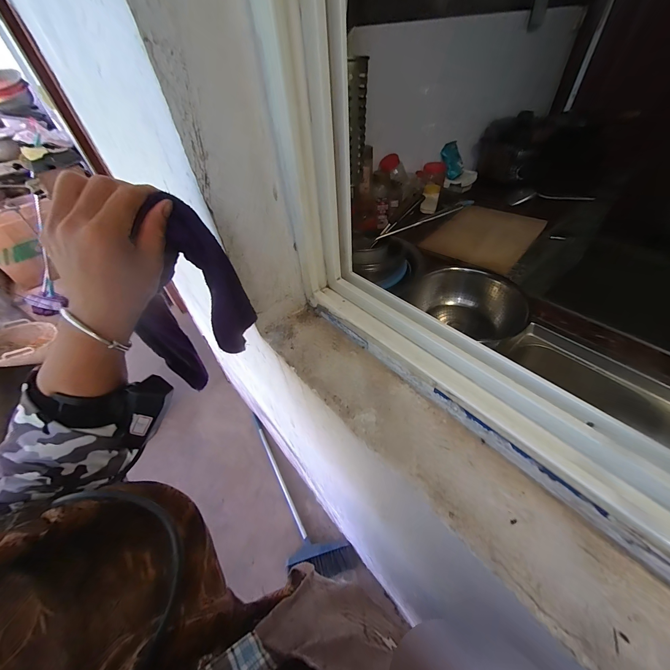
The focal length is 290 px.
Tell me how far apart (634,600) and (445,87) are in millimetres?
1597

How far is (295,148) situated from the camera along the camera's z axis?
0.321m

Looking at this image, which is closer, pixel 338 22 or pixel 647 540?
pixel 647 540

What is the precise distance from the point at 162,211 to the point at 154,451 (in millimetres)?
1401

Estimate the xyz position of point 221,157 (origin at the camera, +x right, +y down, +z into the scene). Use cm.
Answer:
(-11.0, -17.2, 28.2)

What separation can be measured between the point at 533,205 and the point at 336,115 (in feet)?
4.299

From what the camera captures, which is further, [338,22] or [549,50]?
[549,50]

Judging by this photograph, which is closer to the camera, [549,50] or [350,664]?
[350,664]

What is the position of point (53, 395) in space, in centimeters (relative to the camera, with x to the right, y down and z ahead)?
(-23.0, 5.0, 23.7)

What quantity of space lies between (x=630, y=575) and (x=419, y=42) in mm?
1439

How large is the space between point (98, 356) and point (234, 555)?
48.85 inches

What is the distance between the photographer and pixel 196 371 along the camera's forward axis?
0.347 m

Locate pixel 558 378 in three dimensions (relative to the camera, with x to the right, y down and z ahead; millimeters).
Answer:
(567, 111, 737)

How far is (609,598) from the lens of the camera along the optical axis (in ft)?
0.675

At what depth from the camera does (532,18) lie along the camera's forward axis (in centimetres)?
118.7

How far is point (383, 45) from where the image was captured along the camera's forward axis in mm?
906

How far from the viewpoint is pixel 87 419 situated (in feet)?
0.828

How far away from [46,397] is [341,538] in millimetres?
1146

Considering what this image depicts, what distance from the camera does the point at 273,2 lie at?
9.56 inches

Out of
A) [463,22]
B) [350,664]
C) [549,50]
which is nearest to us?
[350,664]

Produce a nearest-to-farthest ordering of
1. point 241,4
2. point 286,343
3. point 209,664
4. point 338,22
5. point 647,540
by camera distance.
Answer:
point 209,664 < point 647,540 < point 241,4 < point 338,22 < point 286,343

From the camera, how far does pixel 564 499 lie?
245 mm

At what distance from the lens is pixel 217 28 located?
232 millimetres
